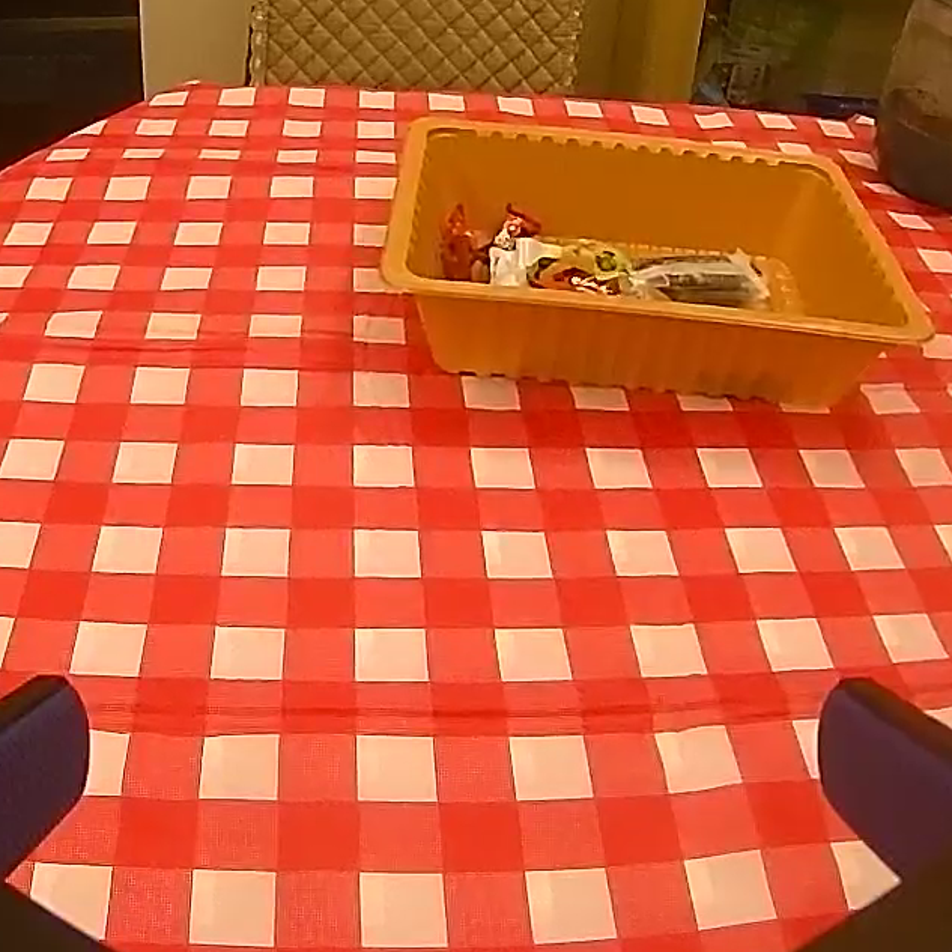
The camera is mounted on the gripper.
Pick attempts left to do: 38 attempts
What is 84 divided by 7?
12

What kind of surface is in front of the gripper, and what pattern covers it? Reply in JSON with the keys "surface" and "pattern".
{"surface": "table", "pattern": "checked"}

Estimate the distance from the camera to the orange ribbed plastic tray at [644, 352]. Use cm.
Around 54.4 cm.

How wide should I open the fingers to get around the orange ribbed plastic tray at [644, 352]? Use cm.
I'd say 27.1 cm.

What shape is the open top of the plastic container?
It is a rectangle with rounded corners.

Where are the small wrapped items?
The small wrapped items are inside the plastic tray.

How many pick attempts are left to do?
38 attempts

